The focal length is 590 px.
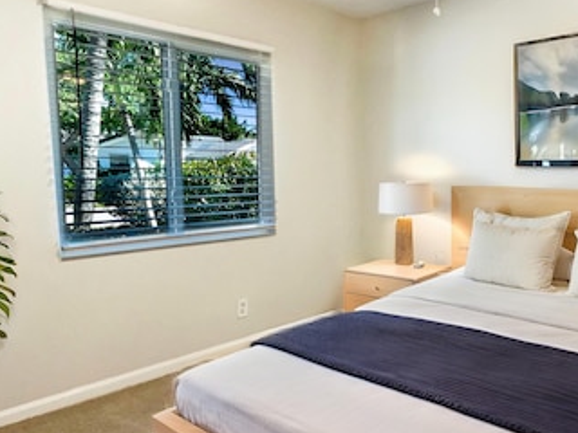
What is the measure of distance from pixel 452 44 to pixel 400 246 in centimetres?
141

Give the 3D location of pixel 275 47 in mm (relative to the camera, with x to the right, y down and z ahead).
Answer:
(-58, -1119, 4219)

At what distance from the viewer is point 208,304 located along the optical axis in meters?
3.92

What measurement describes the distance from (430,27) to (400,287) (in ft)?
6.03

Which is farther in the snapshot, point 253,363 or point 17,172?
point 17,172

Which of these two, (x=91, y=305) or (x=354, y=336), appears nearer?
(x=354, y=336)

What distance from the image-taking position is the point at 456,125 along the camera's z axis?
401 cm

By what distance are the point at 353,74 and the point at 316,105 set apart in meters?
0.46

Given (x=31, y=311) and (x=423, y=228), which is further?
(x=423, y=228)

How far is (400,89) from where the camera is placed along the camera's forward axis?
441cm

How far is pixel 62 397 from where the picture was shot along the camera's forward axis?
10.8 ft

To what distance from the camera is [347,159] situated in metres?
4.72

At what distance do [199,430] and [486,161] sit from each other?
105 inches

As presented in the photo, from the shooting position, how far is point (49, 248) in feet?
10.7

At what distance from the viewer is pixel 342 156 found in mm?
4682

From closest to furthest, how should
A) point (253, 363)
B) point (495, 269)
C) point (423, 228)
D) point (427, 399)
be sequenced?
point (427, 399) < point (253, 363) < point (495, 269) < point (423, 228)

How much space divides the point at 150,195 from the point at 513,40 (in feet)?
7.89

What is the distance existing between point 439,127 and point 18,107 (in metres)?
2.51

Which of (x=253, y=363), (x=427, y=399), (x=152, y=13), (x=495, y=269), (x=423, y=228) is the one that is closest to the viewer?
(x=427, y=399)

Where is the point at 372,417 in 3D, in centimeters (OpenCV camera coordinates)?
(24, 58, 161)

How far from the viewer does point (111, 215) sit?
352 cm

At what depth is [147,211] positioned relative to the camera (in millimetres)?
3672

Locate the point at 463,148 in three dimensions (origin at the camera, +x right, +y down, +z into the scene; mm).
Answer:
(1202, -464, 3965)
